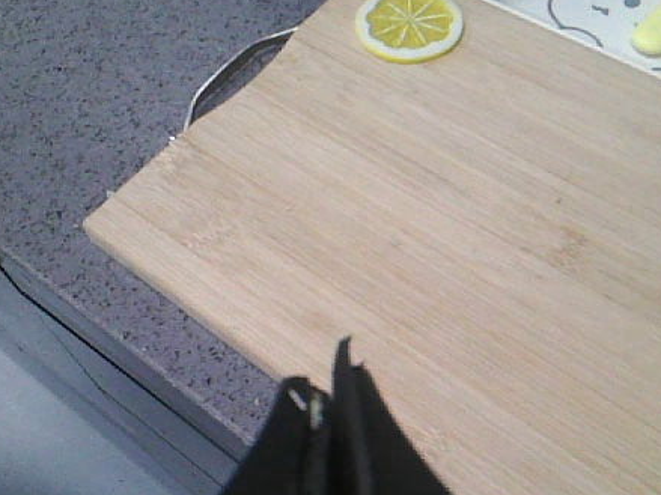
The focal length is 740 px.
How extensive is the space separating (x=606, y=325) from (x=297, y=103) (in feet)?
0.597

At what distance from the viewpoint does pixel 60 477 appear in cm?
113.5

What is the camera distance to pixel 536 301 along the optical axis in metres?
0.317

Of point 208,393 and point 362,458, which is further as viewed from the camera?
point 208,393

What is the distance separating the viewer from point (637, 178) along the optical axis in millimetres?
349

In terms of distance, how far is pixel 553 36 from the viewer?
39.8 centimetres

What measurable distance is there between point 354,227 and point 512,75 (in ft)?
0.409

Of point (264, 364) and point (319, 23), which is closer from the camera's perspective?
point (264, 364)

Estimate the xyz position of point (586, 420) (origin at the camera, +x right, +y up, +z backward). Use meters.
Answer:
(0.098, -0.066, -0.289)

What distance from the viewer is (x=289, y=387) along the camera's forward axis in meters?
0.108

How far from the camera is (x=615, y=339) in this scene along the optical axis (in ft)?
1.006

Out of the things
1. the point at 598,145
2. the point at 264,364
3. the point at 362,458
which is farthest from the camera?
the point at 598,145

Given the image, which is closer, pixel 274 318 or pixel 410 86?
pixel 274 318

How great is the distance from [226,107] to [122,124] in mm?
61

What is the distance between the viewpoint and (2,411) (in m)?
1.195

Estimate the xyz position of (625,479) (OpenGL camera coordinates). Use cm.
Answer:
(10.8, -8.5, -27.8)

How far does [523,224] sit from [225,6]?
229 mm

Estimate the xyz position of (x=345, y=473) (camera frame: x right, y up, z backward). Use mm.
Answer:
(2, -27, -89)

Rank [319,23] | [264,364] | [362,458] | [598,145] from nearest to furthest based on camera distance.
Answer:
[362,458]
[264,364]
[598,145]
[319,23]

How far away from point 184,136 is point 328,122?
73mm

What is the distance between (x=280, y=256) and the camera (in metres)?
0.332

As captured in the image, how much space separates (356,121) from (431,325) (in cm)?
11.7

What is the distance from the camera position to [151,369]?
1.072ft
